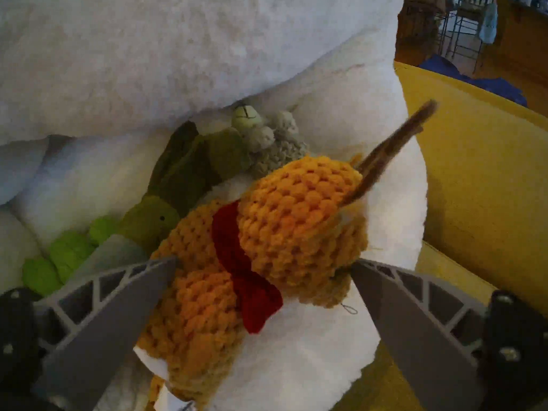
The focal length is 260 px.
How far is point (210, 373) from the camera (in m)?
0.10
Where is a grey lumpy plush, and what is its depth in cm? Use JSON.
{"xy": [269, 144], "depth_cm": 20.8}
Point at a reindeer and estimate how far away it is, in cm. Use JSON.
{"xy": [251, 248], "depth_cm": 10.6}
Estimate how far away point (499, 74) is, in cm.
255.9
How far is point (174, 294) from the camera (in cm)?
11.2
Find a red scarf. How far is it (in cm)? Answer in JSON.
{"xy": [244, 281], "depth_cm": 11.2}
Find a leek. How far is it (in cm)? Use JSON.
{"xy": [185, 162], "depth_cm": 19.4}
